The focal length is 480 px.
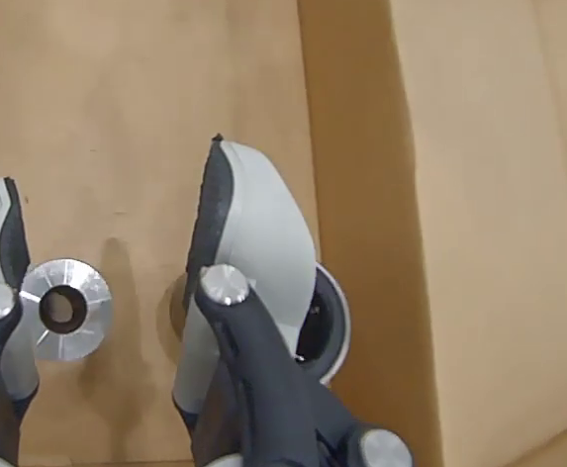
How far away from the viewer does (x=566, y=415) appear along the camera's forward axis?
0.310m

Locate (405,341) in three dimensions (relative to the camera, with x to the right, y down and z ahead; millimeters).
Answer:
(48, 45, 224)

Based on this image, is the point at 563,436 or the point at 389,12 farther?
the point at 563,436

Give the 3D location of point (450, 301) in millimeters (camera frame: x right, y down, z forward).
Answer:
(65, 27, 221)

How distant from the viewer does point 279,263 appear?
0.104 m

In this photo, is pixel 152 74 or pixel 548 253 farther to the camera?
pixel 548 253

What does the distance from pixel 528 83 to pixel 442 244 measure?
0.178 m

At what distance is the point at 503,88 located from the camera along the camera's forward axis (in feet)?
0.981

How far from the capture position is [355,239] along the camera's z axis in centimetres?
24.7

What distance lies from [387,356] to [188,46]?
182 millimetres

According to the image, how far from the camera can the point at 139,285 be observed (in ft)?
0.748

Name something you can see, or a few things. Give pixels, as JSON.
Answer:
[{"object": "silver bushing", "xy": [64, 312]}]

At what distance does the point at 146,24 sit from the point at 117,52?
25 millimetres

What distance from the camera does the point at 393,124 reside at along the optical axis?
0.226 m

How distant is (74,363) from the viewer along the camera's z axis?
0.212m

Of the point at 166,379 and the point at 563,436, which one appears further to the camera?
the point at 563,436

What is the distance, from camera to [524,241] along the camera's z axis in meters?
0.282

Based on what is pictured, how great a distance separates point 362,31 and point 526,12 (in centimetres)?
19.5
